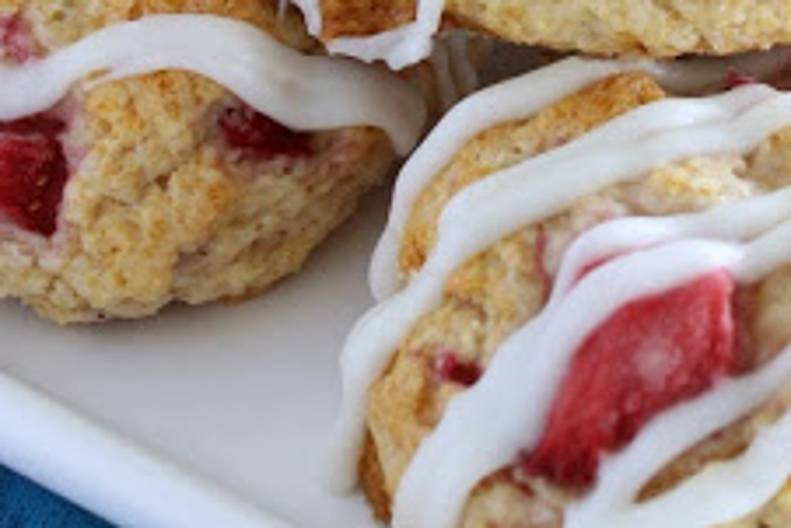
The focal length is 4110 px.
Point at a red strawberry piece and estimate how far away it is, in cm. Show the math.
Position in the image: (635, 375)
Edges: (530, 473), (733, 284)
Size in the image = √((733 - 530)² + (473 - 284)²) = 277 px
Physical size ≈ 2.4 cm
Depth = focal length · physical size / size in the image = 4110 · 2.4 / 277 = 35.6 cm
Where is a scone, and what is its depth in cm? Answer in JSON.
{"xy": [743, 354], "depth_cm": 35.8}
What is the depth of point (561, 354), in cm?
35.6
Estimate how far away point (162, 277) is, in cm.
38.8
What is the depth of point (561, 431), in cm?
35.6
